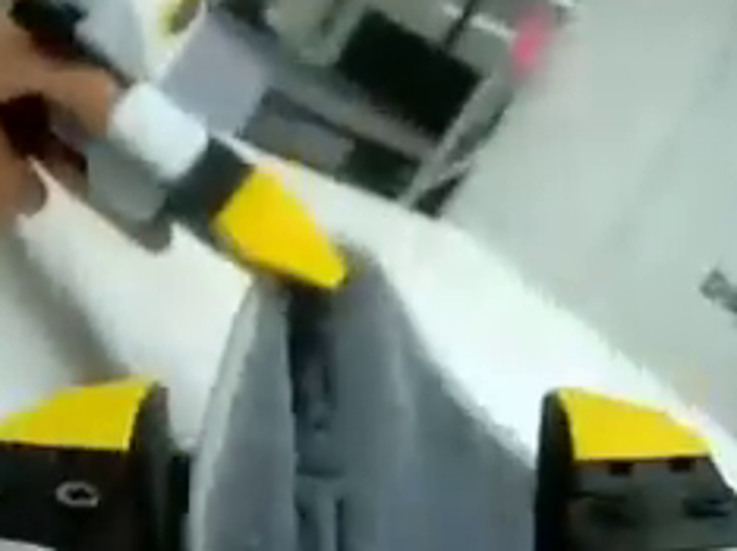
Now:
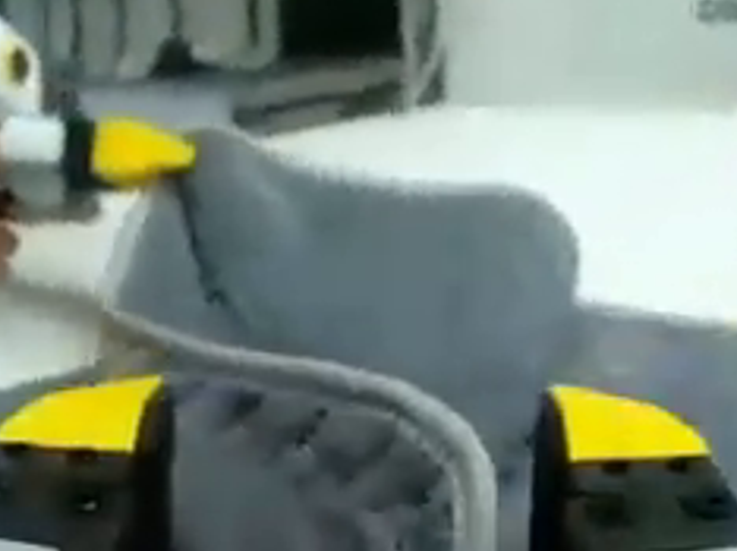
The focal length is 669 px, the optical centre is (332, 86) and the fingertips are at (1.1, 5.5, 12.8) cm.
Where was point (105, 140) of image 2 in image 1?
[248, 197]
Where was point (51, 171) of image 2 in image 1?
[159, 183]
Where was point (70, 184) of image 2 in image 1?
[166, 204]
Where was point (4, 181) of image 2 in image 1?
[85, 143]
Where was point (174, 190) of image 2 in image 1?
[289, 306]
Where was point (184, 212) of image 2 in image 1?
[291, 343]
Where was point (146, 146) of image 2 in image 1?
[293, 238]
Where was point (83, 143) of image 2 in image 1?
[219, 178]
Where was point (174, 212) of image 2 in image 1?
[282, 336]
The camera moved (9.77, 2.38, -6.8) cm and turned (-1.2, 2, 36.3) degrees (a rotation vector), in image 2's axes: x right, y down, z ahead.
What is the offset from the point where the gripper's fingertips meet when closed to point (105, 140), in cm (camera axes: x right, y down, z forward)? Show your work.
Same point in image 1: (248, 197)
Lens distortion: small
Without the rotation = (248, 197) rotated by (1.2, -2, -36.3) degrees = (304, 219)
Parallax in x = 304 - 105 = 199 px
Pixels from centre = 304 - 332 = -28 px
Depth = (focal length × move right - pixels from centre × move ahead) / parallax = (669 × 9.77 - (-28) × (-6.8)) / 199 = (6536.13 - 190.4) / 199 = 6345.73 / 199 = 31.9 cm
Right of the camera ≈ -11.3 cm
Down from the camera ≈ 2.7 cm
Offset = (right, down, depth) - fingertips = (-11.3, 2.7, 31.9) - (1.1, 5.5, 12.8) = (-12.4, -2.8, 19.1) cm
Is that point where the fingertips would close? no
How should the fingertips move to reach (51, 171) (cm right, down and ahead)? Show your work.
Same point in image 1: (159, 183)
Lens distortion: too large to triangulate
Depth by eye ≈ 30.8 cm
Right of the camera ≈ -13.9 cm
Down from the camera ≈ 4.2 cm
Offset = (right, down, depth) - fingertips = (-13.9, 4.2, 30.8) - (1.1, 5.5, 12.8) = (-15.0, -1.3, 18.0) cm
Is that point where the fingertips would close? no
